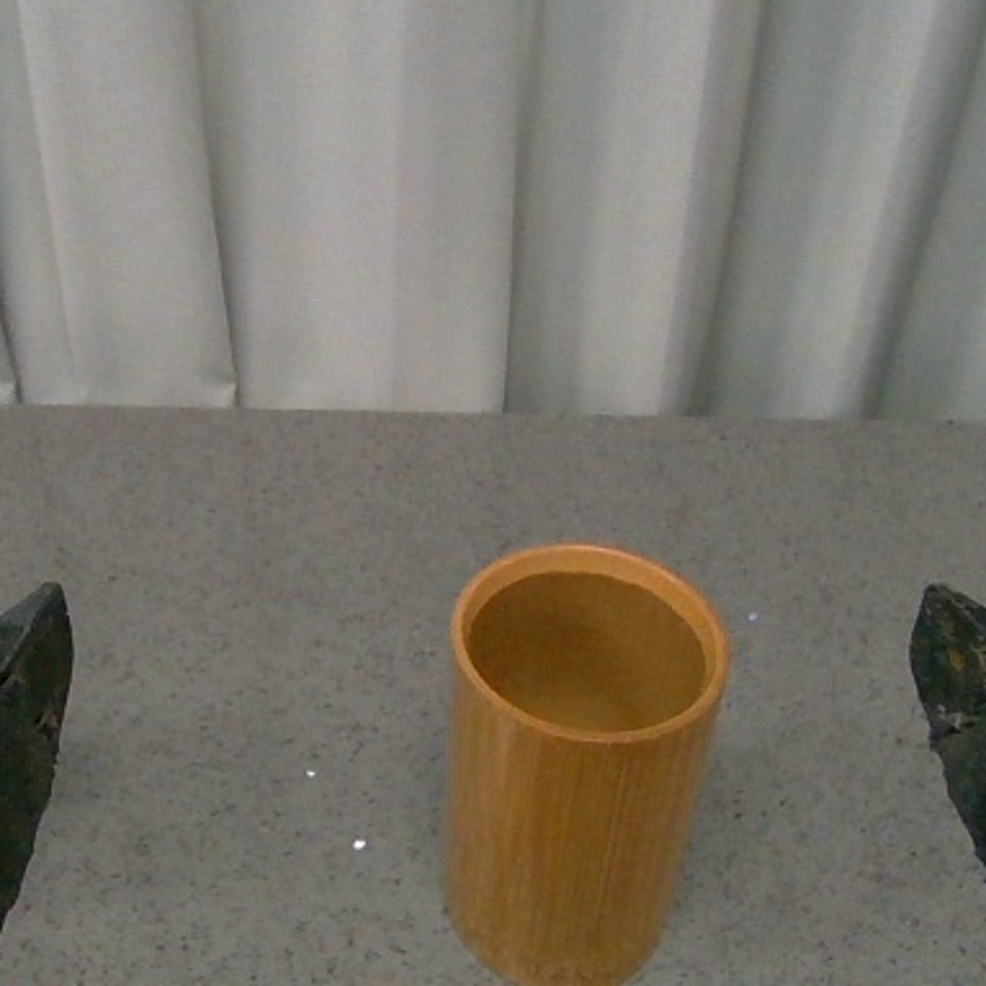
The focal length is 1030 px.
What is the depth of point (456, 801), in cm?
32.7
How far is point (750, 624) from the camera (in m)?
0.491
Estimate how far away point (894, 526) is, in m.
0.554
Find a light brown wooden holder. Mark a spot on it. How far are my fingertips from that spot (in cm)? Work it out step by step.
Where the fingertips would meet: pixel (467, 611), depth ≈ 10.0 cm
Light brown wooden holder: pixel (588, 652), depth ≈ 34.6 cm
Ahead = object depth − fingertip depth = 34.6 − 10.0 = 24.6 cm
Right of the fingertips ≈ 6.0 cm
Down from the fingertips ≈ 6.9 cm
Straight-line distance = √(ahead² + right² + down²) = √(24.6² + 6.0² + 6.9²) = 26.2 cm
